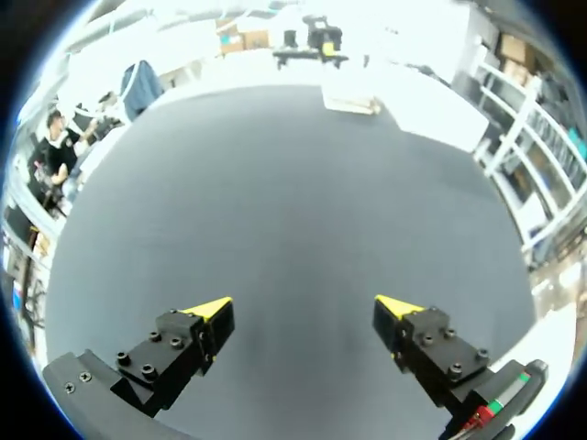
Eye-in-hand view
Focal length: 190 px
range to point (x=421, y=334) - 6.1 centimetres.
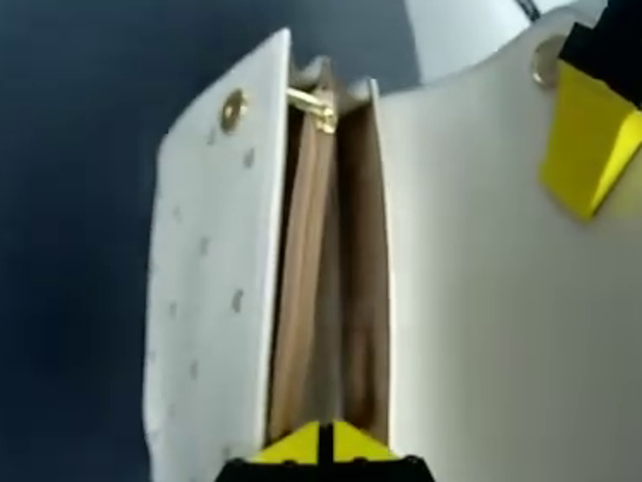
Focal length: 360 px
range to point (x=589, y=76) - 6.6 centimetres.
